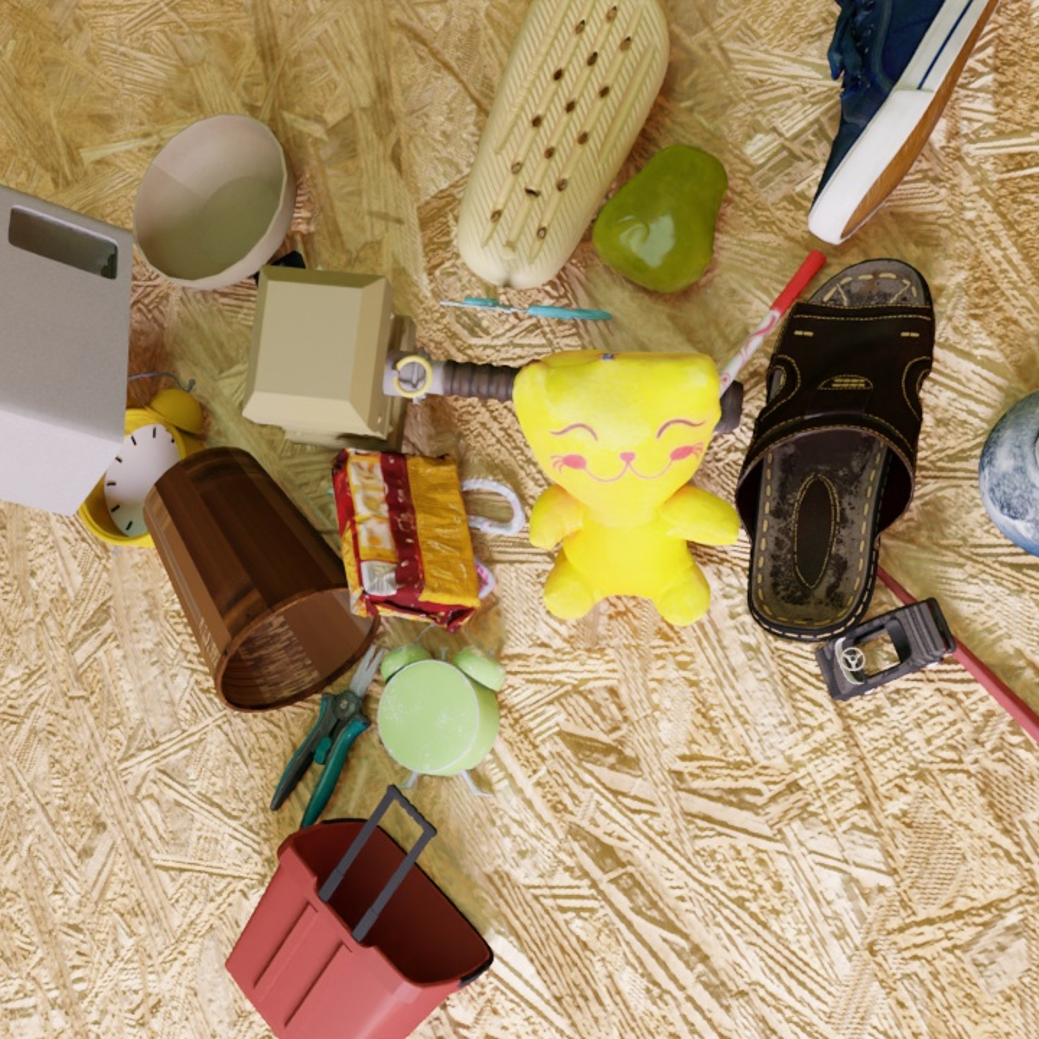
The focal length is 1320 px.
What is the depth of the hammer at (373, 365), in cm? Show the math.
Opposite edges: (249, 349), (516, 378)
True size across the view: about 18.7 cm
Size in pixels = sqrt((516 - 249)^2 + (378 - 349)^2) = 269 px
Distance = focal length * true size / size in pixels = 1320 * 18.7 / 269 = 91.8 cm
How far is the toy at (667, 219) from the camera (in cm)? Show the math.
Opposite edges: (669, 145), (668, 293)
True size across the view: about 10.6 cm
Size in pixels = sqrt((669 - 668)^2 + (293 - 145)^2) = 148 px
Distance = focal length * true size / size in pixels = 1320 * 10.6 / 148 = 94.5 cm
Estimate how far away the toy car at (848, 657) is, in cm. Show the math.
Opposite edges: (823, 675), (947, 623)
True size across the view: about 8.3 cm
Size in pixels = sqrt((947 - 823)^2 + (675 - 623)^2) = 134 px
Distance = focal length * true size / size in pixels = 1320 * 8.3 / 134 = 81.8 cm
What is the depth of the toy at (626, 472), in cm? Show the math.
Opposite edges: (676, 352), (676, 626)
True size across the view: about 17.6 cm
Size in pixels = 626 - 352 = 274 px
Distance = focal length * true size / size in pixels = 1320 * 17.6 / 274 = 84.8 cm
